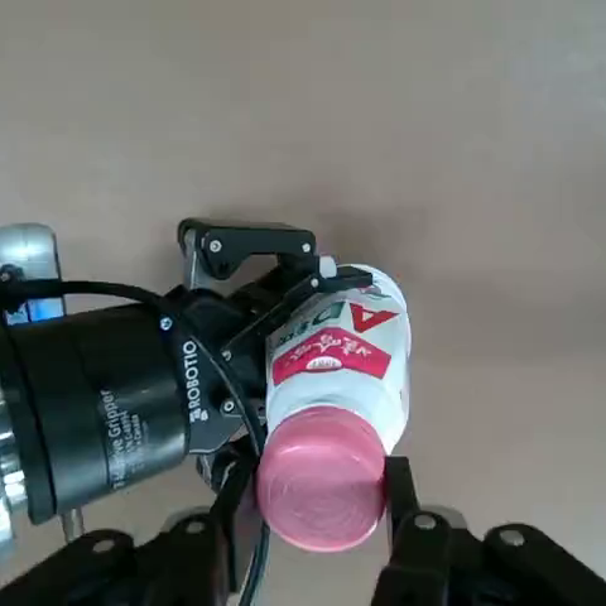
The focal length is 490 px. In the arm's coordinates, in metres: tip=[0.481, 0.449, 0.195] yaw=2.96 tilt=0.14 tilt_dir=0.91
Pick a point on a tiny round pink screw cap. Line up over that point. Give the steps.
Tiny round pink screw cap: pixel (318, 476)
Spot straight below the gripper: (325, 476)
Gap right in the picture ≈ 0.000 m
Gap up in the picture ≈ 0.007 m
Picture right, in the arm's axes = (cos(yaw), sin(yaw)) = (cos(2.96), sin(2.96)) = (-0.984, 0.181)
Picture up, in the arm's axes = (-sin(yaw), cos(yaw)) = (-0.181, -0.984)
Move = gap right × picture right + gap up × picture up = 0.000 × (-0.984, 0.181) + 0.007 × (-0.181, -0.984) = (-0.001, -0.007) m
Goal = tip + move = (0.481, 0.449) + (-0.001, -0.007) = (0.480, 0.442) m
Distance to move = √((-0.001)² + (-0.007)²) = 0.007 m
Lined up before moving (within 0.02 m)? 0.007 < 0.02, so yes
